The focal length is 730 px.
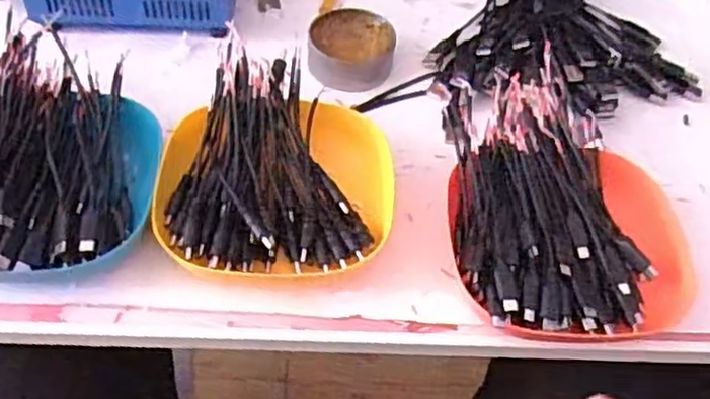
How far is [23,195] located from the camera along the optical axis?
41.4cm

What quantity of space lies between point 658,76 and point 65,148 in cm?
41.4

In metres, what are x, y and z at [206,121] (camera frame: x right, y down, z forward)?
(-0.094, -0.049, 0.465)

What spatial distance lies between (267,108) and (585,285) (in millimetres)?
222

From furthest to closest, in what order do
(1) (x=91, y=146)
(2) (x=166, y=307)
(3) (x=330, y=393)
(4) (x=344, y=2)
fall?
(3) (x=330, y=393)
(4) (x=344, y=2)
(1) (x=91, y=146)
(2) (x=166, y=307)

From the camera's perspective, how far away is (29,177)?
0.425m

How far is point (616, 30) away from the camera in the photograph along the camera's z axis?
1.910 ft

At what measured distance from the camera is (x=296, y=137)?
465 millimetres

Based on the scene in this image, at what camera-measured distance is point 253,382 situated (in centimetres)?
91.8

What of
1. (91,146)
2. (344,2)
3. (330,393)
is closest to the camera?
(91,146)

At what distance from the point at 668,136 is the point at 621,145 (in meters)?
0.043

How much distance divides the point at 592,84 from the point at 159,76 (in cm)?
31.3

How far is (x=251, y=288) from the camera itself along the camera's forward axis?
417 millimetres

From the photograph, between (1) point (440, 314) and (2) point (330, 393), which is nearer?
(1) point (440, 314)

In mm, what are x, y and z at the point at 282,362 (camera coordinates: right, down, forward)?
(-93, 208, 934)

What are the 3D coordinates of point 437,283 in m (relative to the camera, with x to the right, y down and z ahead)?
(0.049, 0.050, 0.433)

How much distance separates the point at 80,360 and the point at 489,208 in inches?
10.08

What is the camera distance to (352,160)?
0.468 meters

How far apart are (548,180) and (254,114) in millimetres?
186

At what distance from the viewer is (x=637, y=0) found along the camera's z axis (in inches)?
24.65

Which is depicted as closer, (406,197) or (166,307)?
(166,307)

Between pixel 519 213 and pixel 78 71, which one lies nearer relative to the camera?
pixel 519 213

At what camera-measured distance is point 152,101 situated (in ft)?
1.737
